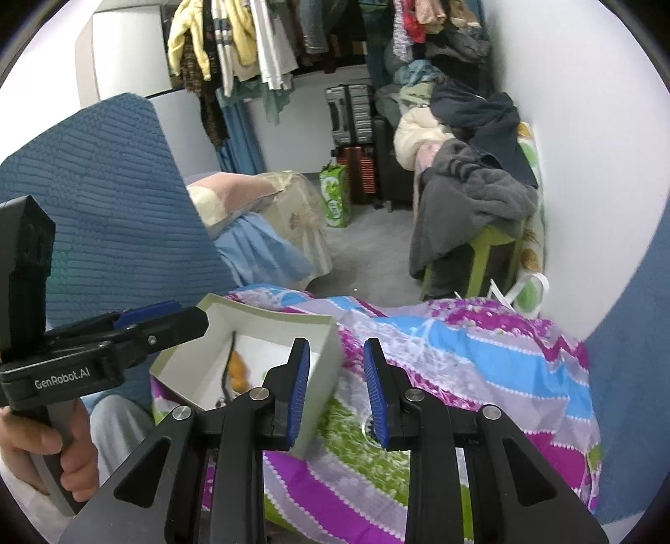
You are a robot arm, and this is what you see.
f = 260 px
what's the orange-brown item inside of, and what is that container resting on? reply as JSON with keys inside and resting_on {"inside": "open off-white box", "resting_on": "colourful striped bedding"}
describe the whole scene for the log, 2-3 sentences A cluttered room seen through a wide-angle lens, with clothes hanging at the back, suitcases standing on a grey floor and a big pile of clothes on the right. In front, an open off-white box sits on colourful striped bedding between blue padded surfaces. Black gripper jaws with blue pads are at the bottom, and a hand and a second black gripper marked GenDAS are at the left.
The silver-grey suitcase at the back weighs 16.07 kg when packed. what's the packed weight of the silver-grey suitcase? The silver-grey suitcase weighs 16.07 kg when packed.
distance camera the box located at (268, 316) 36.6 cm
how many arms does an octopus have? Eight arms
